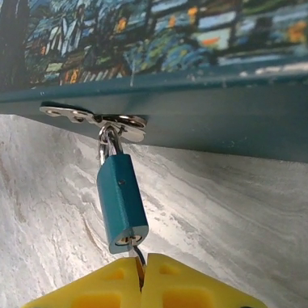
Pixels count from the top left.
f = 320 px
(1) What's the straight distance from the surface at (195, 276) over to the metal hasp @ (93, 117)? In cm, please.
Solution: 5.7
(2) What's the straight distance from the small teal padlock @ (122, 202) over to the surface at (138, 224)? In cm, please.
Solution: 0.8
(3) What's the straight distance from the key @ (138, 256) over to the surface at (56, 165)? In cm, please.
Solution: 14.6
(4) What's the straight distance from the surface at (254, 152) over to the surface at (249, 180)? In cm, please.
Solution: 1.5
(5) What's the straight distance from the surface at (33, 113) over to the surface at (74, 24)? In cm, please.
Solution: 4.6
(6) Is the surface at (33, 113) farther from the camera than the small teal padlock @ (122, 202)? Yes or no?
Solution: yes
